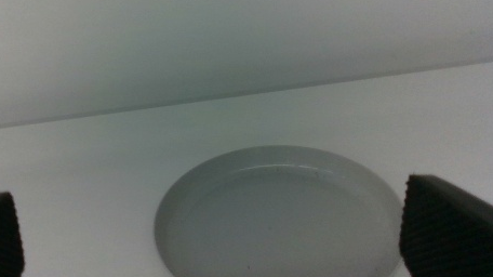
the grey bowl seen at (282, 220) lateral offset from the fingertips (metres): 0.067 to the right
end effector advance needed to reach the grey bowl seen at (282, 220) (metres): 0.244
